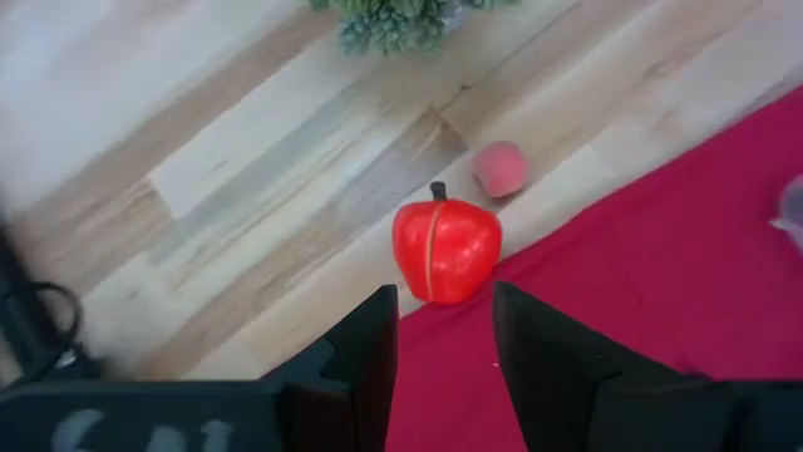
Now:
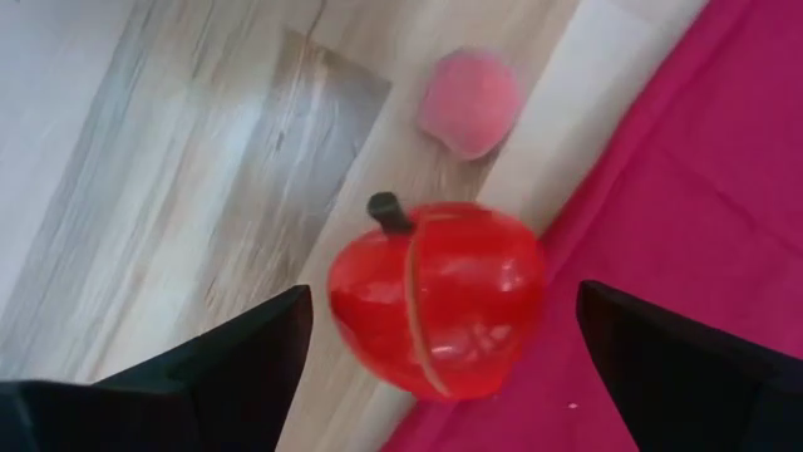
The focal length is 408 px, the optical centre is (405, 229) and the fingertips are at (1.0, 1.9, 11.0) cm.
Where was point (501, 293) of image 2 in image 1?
[473, 248]
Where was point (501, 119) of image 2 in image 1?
[512, 178]
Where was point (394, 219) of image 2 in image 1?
[440, 195]
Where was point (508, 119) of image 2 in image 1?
[519, 182]
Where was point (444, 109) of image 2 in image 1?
[487, 163]
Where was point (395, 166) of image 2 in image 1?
[452, 187]
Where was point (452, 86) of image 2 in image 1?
[494, 153]
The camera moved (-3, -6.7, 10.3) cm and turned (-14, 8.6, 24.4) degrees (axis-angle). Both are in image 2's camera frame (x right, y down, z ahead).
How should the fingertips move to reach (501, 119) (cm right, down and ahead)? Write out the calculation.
Match in image 1: (512, 178)
Lens distortion: small
Without the rotation = (512, 178) rotated by (14, -8.6, -24.4) degrees = (402, 47)
Parallax in x = 402 − 501 = -99 px
Pixels from centre = 402 − 405 = -3 px
Depth = (focal length × move right − pixels from centre × move ahead) ÷ parallax = (408 × (-3) − (-3) × 10.3) ÷ (-99) = (-1224 − (-30.9)) ÷ (-99) = -1193.1 ÷ (-99) = 12.1 cm
Right of the camera = (x − centre x) × depth ÷ focal length = (501 − 405) × 12.1 ÷ 408 = 2.8 cm
Down from the camera = (y − centre y) × depth ÷ focal length = (119 − 229) × 12.1 ÷ 408 = -3.3 cm
Offset = (right, down, depth) − fingertips = (2.8, -3.3, 12.1) − (1.0, 1.9, 11.0) = (1.8, -5.2, 1.1) cm
Would the fingertips close on that exact spot? no
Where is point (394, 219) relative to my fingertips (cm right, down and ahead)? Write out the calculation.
Match in image 1: (440, 195)
Lens distortion: small
Without the rotation = (440, 195) rotated by (14, -8.6, -24.4) degrees = (340, 94)
Parallax in y = 94 − 219 = -125 px
Pixels from centre = 94 − 229 = -135 px
Depth = (focal length × move down − pixels from centre × move ahead) ÷ parallax = (408 × (-6.7) − (-135) × 10.3) ÷ (-125) = (-2733.6 − (-1390.5)) ÷ (-125) = -1343.1 ÷ (-125) = 10.7 cm
Right of the camera = (x − centre x) × depth ÷ focal length = (394 − 405) × 10.7 ÷ 408 = -0.3 cm
Down from the camera = (y − centre y) × depth ÷ focal length = (219 − 229) × 10.7 ÷ 408 = -0.3 cm
Offset = (right, down, depth) − fingertips = (-0.3, -0.3, 10.7) − (1.0, 1.9, 11.0) = (-1.3, -2.2, -0.3) cm
Would the fingertips close on that exact spot? no
